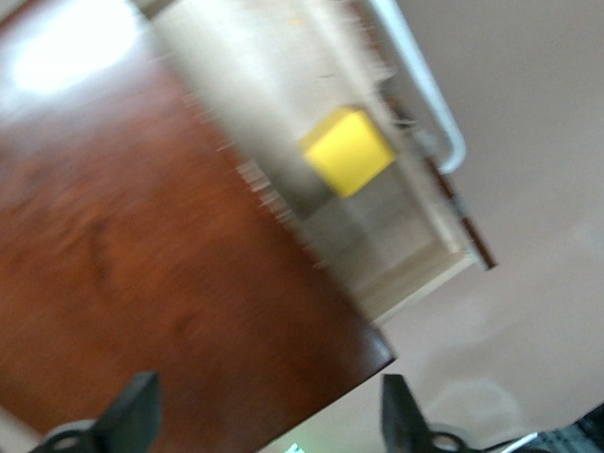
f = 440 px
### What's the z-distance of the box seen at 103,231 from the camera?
About 281 mm

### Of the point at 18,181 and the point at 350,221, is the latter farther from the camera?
Yes

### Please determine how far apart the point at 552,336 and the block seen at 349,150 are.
About 508 mm

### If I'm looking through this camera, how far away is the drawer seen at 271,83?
About 355 mm

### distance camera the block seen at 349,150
About 332 mm

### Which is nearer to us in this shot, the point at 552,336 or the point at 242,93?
The point at 242,93

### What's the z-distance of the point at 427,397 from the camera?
About 654 mm

